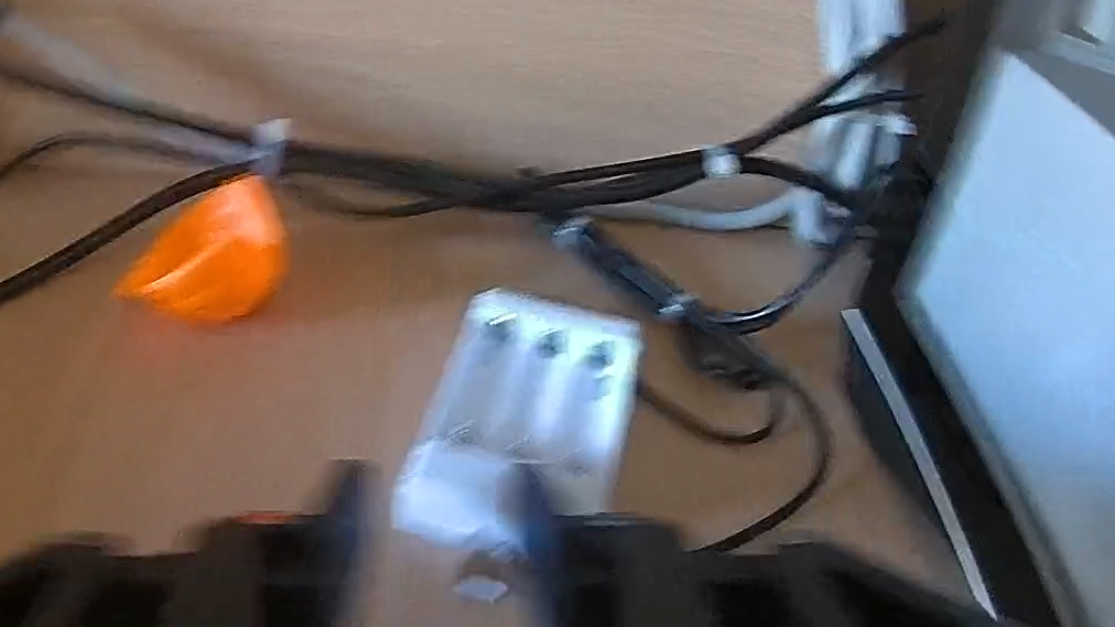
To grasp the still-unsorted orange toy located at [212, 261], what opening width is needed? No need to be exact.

For the still-unsorted orange toy located at [212, 261], the width is 5 cm.

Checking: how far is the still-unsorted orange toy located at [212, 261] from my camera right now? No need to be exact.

The distance from the camera to the still-unsorted orange toy located at [212, 261] is 23 cm.

